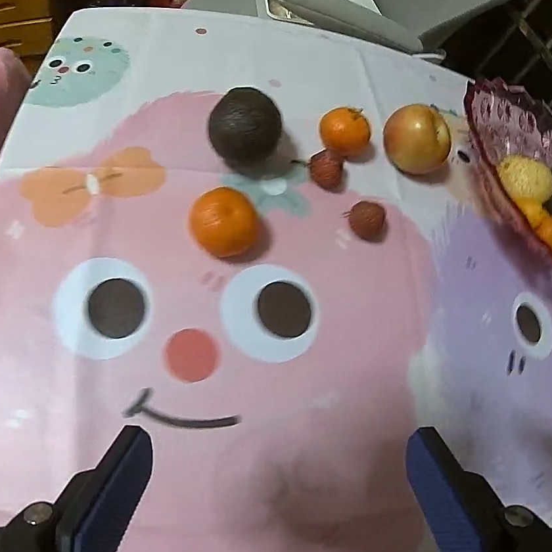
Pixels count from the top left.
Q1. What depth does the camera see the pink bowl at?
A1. Its depth is about 38.3 cm.

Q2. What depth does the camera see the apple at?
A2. Its depth is about 30.2 cm.

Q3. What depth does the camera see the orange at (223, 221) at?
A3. Its depth is about 24.9 cm.

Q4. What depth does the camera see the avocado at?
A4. Its depth is about 25.7 cm.

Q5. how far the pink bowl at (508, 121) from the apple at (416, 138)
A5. About 20.3 cm, straight-line.

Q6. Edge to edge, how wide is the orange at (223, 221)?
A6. That'd be about 4.3 cm.

